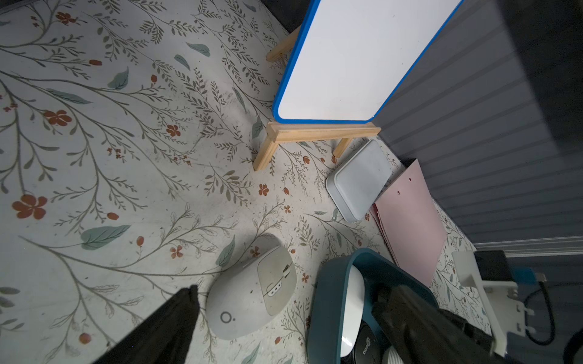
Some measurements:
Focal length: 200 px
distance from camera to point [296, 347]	25.0 centimeters
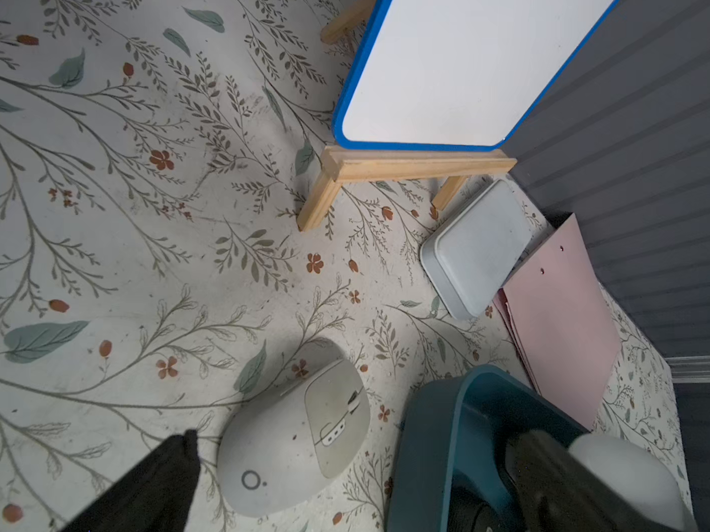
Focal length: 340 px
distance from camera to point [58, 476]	16.2 centimeters
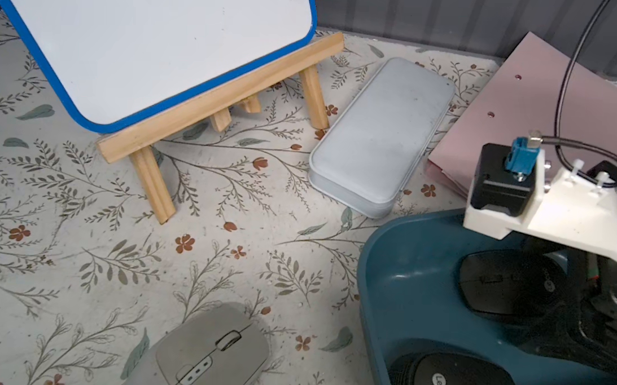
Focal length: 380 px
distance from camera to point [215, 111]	31.2 centimeters
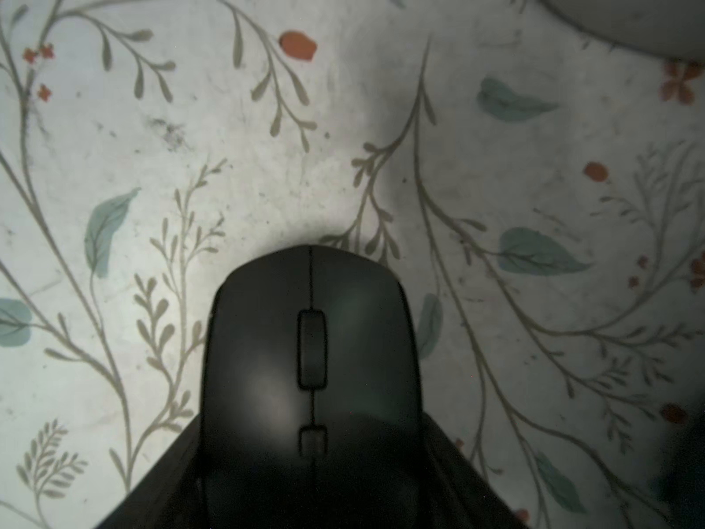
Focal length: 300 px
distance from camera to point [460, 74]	9.2 centimeters
